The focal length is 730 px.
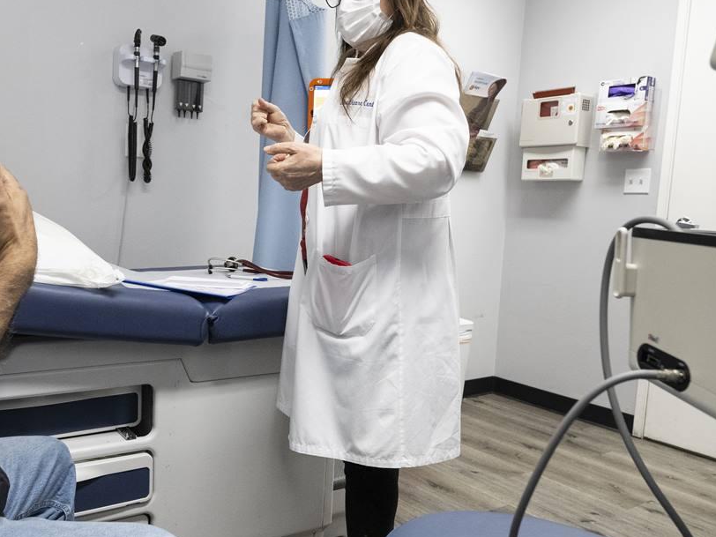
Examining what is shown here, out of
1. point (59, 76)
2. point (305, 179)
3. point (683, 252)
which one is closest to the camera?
point (683, 252)

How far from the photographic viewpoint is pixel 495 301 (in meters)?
4.17

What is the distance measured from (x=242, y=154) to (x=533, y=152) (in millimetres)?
1650

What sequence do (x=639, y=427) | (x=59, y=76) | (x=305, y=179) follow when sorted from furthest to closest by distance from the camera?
(x=639, y=427), (x=59, y=76), (x=305, y=179)

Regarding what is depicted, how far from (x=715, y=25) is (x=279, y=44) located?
1.84m

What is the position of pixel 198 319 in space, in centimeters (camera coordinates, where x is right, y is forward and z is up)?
(-35, 157, -11)

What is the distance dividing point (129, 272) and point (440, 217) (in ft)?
3.25

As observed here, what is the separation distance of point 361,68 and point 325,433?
0.79 m

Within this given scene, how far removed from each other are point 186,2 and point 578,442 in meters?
2.47

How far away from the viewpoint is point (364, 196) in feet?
4.73

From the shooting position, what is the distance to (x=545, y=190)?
3.95 m

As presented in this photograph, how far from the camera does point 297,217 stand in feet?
8.22

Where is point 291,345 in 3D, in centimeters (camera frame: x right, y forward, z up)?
(-16, 167, -18)

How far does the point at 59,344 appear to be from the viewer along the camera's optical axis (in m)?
1.44

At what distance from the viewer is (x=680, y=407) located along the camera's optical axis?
3423 millimetres

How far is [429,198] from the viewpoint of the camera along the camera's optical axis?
5.10ft

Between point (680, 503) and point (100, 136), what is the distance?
8.00 feet

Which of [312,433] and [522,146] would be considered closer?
[312,433]

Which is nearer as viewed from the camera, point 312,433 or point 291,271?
point 312,433

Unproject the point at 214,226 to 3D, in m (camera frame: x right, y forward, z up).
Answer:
(-0.59, 2.91, 0.17)

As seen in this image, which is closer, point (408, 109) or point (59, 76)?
point (408, 109)

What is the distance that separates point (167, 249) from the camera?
110 inches

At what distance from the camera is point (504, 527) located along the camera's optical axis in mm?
1099
